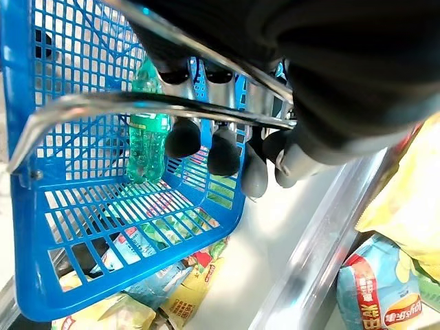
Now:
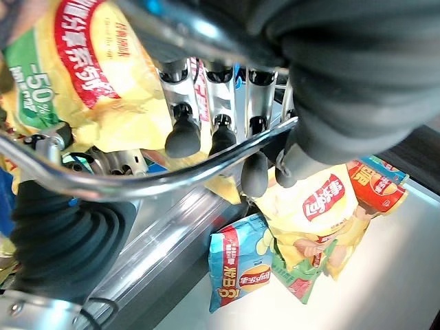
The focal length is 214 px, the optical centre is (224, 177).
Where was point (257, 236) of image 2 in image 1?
[393, 260]
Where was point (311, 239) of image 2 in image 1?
out of view
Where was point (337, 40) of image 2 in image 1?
on the gripper
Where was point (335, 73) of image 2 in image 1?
on the gripper
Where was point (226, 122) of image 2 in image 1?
moved
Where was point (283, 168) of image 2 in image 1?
on the gripper
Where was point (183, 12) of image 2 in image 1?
moved
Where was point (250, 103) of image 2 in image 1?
moved
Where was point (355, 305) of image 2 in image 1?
out of view
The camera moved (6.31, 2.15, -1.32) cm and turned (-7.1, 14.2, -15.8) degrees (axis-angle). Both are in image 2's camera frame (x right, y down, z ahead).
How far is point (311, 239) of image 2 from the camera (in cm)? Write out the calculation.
In image 1: out of view, so can't triangulate
Depth by eye ≈ 37.8 cm
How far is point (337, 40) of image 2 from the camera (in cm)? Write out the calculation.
In image 1: it moves with the camera, so can't triangulate
Depth by eye ≈ 4.6 cm
